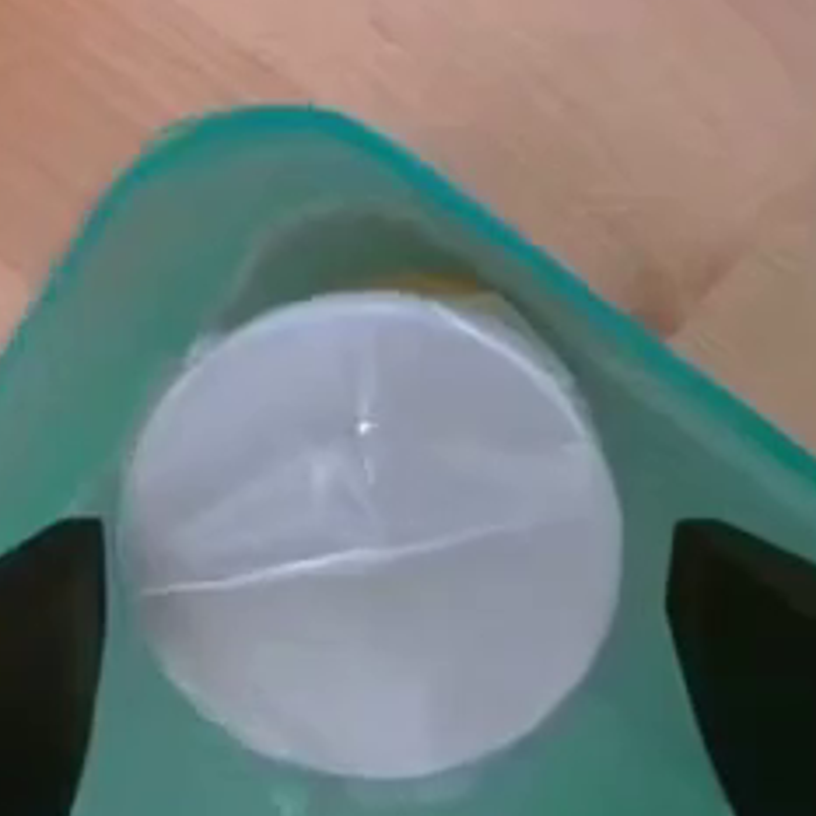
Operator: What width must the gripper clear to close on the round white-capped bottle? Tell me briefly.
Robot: The true width of the round white-capped bottle is 45 mm.
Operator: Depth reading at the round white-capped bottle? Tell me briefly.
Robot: The z-distance from the camera to the round white-capped bottle is 100 mm.
